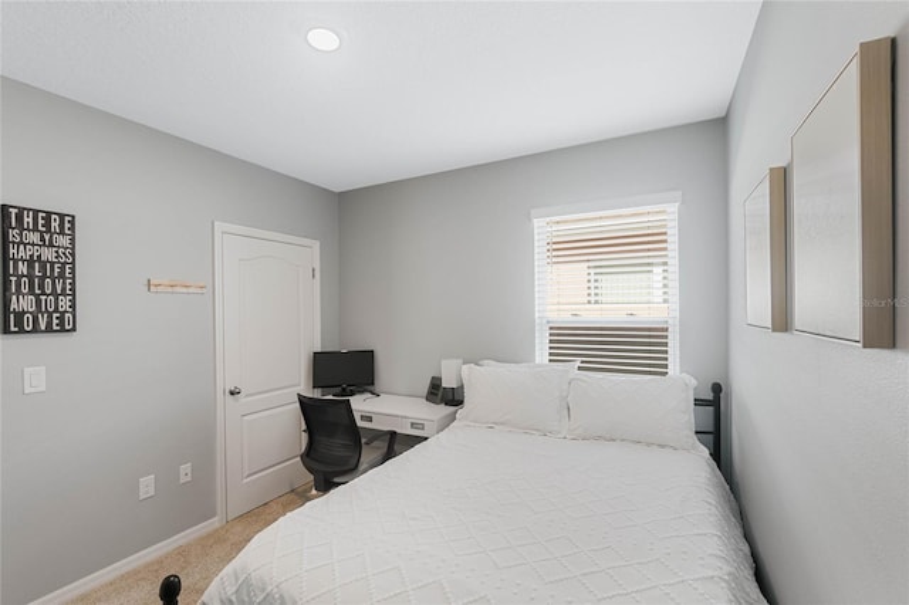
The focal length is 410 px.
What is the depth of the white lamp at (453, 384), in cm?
322.9
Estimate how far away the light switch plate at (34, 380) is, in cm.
204.3
